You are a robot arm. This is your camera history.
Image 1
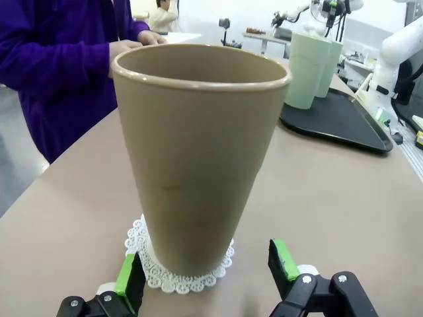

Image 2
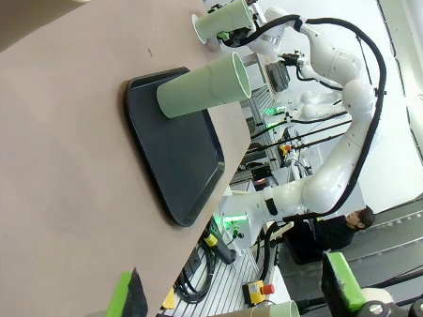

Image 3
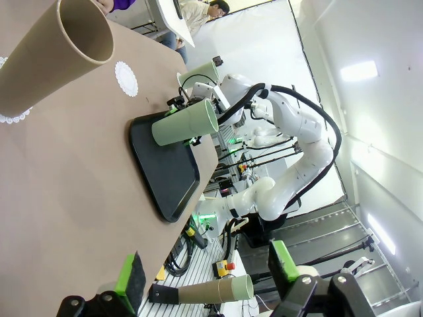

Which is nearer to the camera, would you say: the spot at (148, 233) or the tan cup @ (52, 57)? The closer one is the tan cup @ (52, 57).
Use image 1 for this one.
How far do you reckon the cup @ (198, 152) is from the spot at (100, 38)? That's roughly 53.7 cm.
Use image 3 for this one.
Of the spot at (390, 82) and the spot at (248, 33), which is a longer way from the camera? The spot at (248, 33), by depth.
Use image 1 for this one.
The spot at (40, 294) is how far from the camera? 13.3 cm, roughly.
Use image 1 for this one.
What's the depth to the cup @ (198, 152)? 9.1 cm, roughly.
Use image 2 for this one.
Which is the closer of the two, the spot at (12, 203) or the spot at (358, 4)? That would be the spot at (12, 203).
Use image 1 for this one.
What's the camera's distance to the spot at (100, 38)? Looks like 47.0 cm.
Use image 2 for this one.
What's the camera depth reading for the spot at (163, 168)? Somewhere near 56.3 cm.
